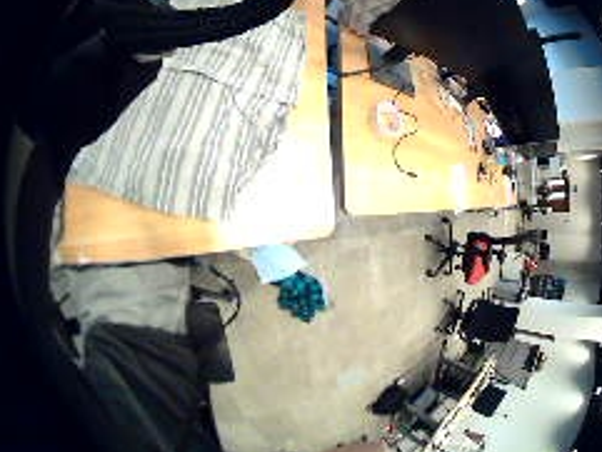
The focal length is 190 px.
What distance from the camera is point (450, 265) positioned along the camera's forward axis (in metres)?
1.889

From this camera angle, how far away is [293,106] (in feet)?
1.125

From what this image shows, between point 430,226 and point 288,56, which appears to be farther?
point 430,226

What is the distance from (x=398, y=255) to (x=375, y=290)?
0.390 metres

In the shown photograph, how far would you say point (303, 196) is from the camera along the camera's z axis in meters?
0.365

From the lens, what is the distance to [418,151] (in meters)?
0.551

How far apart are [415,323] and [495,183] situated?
1718 mm

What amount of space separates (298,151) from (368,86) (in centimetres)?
34.5

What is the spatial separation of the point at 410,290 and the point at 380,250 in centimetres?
67.9

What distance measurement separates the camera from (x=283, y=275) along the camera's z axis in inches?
47.17

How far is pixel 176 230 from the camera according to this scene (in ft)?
0.979

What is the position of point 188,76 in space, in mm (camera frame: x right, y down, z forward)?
(-215, -258, 264)

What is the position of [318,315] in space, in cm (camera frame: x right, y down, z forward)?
(11.0, 66.3, 134.6)

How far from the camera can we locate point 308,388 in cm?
134.8

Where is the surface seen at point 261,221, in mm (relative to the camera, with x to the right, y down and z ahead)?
(-71, -8, 343)

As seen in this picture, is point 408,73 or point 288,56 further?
point 408,73

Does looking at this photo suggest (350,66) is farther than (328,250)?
No

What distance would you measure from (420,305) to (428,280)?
305 mm

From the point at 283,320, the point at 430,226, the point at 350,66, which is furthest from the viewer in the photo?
the point at 430,226

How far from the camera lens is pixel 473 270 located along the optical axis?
1306 millimetres

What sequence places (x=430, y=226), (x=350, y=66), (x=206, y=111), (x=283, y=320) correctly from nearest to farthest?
(x=206, y=111), (x=350, y=66), (x=283, y=320), (x=430, y=226)

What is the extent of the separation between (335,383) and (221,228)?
73.69 inches

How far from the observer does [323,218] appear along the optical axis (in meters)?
0.381
